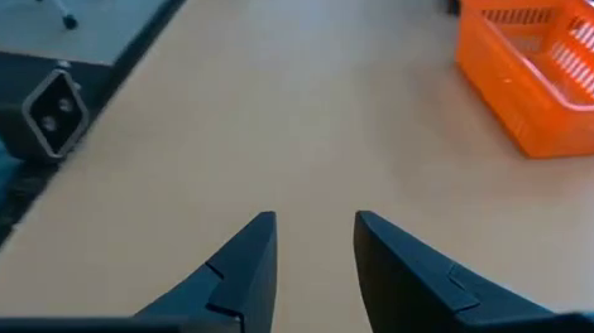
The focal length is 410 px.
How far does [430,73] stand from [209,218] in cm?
22.7

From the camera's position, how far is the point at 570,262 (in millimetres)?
234

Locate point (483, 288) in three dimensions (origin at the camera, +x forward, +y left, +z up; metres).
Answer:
(0.069, -0.031, -0.020)

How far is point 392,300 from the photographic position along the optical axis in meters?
0.083

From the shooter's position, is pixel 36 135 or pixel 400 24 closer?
pixel 36 135

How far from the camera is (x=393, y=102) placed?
32.5 cm

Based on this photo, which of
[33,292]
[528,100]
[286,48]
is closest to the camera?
[33,292]

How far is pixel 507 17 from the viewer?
1.123 ft

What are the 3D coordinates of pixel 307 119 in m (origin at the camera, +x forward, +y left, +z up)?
(0.305, -0.008, 0.035)

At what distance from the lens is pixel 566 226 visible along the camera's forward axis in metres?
0.252

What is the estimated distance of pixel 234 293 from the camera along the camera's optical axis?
65 mm

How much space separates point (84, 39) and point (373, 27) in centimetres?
181.4

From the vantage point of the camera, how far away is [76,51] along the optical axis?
5.814ft

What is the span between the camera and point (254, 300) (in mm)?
64

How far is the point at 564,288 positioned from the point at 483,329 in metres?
0.210

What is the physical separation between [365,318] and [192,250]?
0.099 m

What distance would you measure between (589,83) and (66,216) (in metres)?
0.392

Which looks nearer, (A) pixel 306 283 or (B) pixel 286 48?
(A) pixel 306 283

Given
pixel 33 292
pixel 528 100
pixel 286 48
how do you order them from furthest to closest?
1. pixel 286 48
2. pixel 528 100
3. pixel 33 292

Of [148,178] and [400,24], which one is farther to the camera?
[400,24]

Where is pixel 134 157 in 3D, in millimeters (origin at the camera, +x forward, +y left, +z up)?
(272, 107, 6)

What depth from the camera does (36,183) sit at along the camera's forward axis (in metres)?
0.250

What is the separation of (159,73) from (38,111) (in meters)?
0.115
